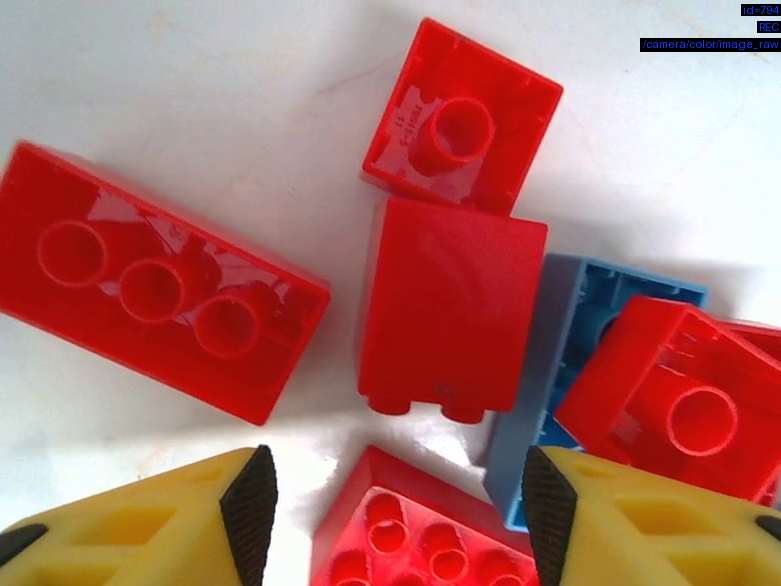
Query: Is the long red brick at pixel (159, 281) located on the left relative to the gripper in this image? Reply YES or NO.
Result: YES
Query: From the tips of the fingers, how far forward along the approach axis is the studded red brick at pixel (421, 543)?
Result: 0.2 inches
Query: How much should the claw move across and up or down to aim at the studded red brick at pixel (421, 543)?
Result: 0.2 inches to the right, then 1.1 inches down
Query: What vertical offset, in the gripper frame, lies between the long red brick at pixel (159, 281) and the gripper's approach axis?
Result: 1.3 inches up
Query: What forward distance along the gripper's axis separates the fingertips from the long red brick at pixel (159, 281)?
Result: 0.6 inches
